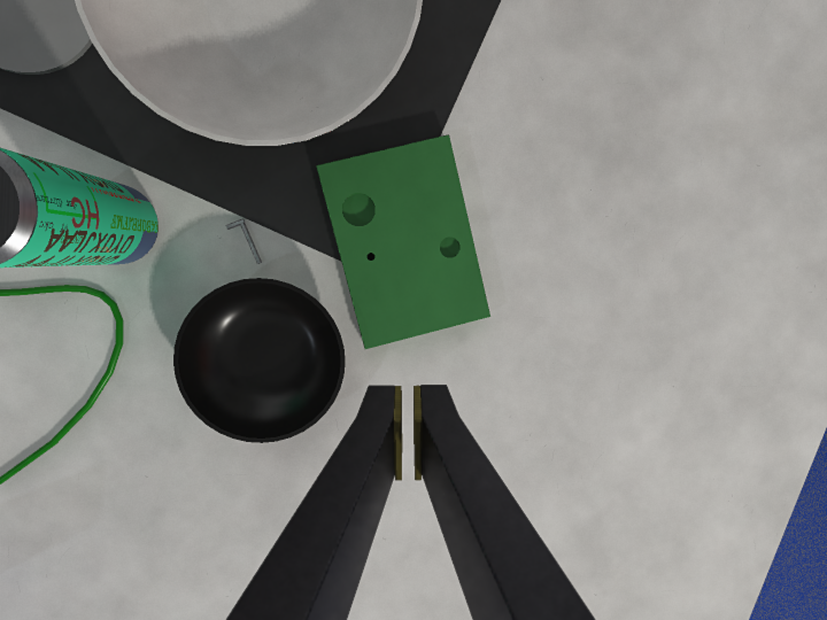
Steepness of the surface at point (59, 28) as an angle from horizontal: 0°
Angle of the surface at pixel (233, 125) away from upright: 39°
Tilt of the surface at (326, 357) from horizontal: 43°
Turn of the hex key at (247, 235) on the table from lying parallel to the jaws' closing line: 69°
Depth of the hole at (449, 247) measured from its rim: 0.5 centimetres
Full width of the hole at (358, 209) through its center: 2.2 centimetres
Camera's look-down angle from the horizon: 82°
